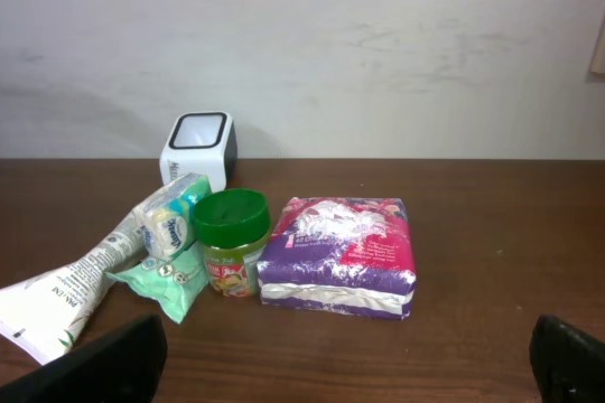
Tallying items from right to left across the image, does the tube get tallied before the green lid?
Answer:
no
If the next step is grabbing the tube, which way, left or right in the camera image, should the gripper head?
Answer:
left
